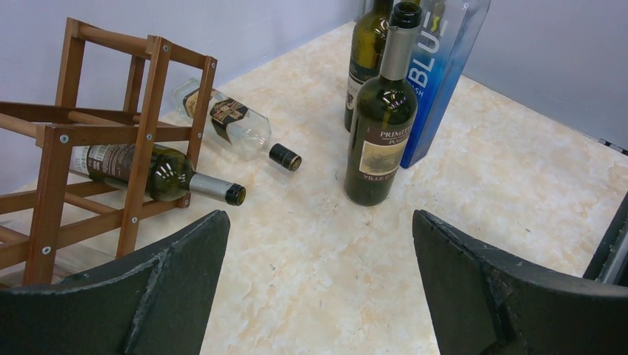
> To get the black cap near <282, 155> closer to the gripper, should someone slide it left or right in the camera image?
Right.
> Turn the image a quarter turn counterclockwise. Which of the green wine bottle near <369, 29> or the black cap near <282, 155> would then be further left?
The green wine bottle.
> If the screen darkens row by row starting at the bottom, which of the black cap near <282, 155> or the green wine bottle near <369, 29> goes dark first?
The black cap.
